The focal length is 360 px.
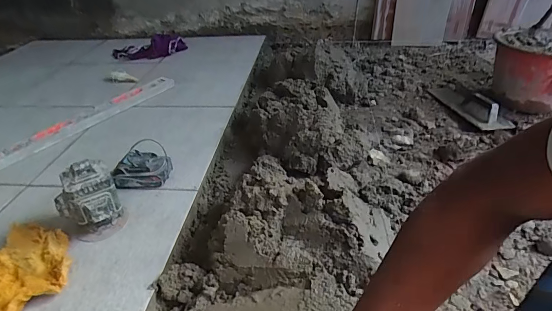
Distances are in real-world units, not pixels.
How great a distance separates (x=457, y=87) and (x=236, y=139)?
2.759ft

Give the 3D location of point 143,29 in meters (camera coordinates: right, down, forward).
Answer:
(-0.674, -0.643, 1.834)

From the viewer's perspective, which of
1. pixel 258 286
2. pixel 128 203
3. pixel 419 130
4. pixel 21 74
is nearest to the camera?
pixel 258 286

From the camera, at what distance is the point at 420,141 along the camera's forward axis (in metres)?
1.000

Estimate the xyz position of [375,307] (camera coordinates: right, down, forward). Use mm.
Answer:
(101, 154, 366)

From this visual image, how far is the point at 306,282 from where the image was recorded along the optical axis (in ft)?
1.857

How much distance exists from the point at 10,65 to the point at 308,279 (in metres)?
1.729

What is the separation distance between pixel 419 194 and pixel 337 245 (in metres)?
0.318

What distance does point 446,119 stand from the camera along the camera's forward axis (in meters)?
1.100

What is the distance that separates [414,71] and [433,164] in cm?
61.0

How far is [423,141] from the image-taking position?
100.3 cm

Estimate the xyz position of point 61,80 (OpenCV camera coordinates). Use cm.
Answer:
(-88.6, -31.1, 148.8)

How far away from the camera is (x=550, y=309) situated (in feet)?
0.938

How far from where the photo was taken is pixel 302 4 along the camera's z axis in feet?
5.491

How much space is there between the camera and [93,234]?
2.243 ft

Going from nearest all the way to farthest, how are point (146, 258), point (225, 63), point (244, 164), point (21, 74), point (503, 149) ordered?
1. point (503, 149)
2. point (146, 258)
3. point (244, 164)
4. point (225, 63)
5. point (21, 74)

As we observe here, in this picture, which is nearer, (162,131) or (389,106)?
(162,131)

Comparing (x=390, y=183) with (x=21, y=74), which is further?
(x=21, y=74)

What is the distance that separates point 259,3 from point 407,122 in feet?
3.304

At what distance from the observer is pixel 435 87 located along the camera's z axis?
1.298 m

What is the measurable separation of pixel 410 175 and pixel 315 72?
1.569 ft

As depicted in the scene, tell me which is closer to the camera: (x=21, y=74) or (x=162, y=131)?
(x=162, y=131)

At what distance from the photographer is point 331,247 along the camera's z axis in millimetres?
602
